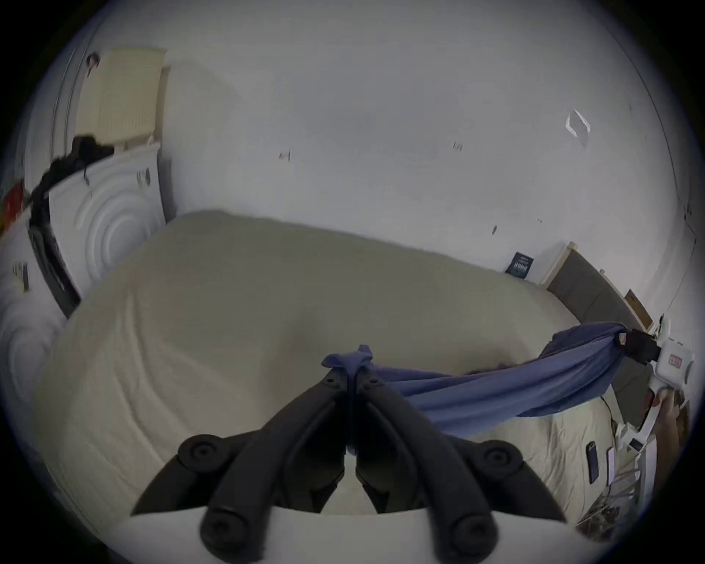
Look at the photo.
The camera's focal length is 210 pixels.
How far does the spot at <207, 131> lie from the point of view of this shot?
The spot at <207, 131> appears at a camera distance of 58.3 cm.
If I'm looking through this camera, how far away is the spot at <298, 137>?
The distance between the camera and the spot at <298, 137> comes out to 64.1 cm.
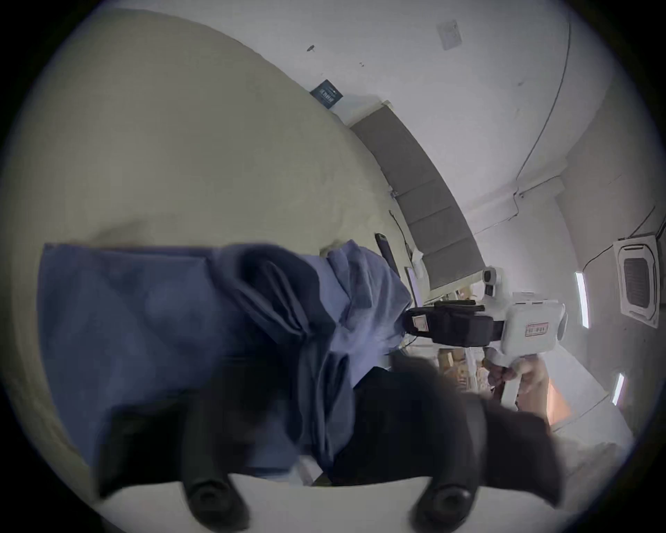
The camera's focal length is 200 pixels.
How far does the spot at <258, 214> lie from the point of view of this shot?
The spot at <258, 214> appears at a camera distance of 19.8 cm.
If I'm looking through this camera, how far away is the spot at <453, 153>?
The distance between the camera and the spot at <453, 153> comes out to 168.7 cm.
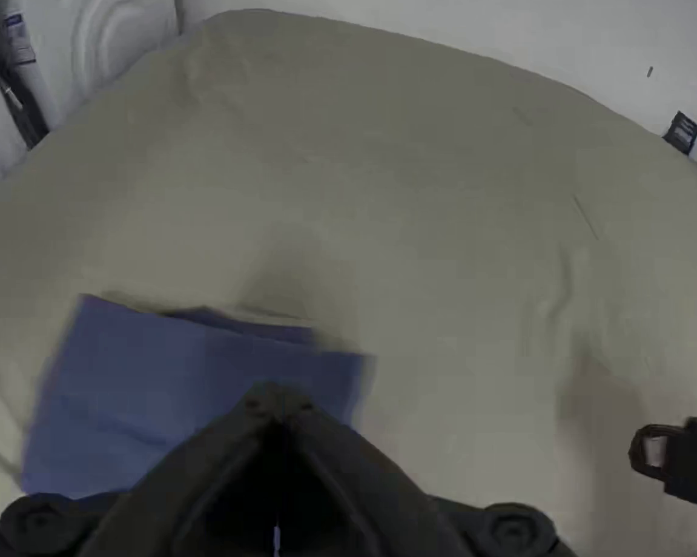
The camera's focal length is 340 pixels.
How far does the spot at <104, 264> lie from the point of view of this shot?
The spot at <104, 264> appears at a camera distance of 27.1 cm.
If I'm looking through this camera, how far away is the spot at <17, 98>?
The distance between the camera and the spot at <17, 98> comes out to 36.9 cm.
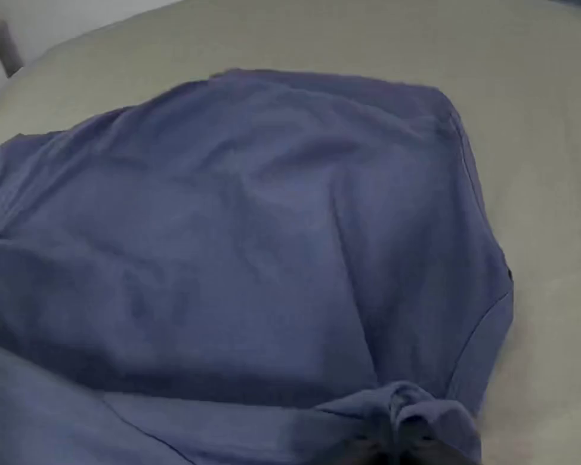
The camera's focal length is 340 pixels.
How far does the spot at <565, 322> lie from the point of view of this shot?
The spot at <565, 322> appears at a camera distance of 13.1 cm.
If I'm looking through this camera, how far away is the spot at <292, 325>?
The distance between the camera and the spot at <292, 325> comes out to 16.9 cm.
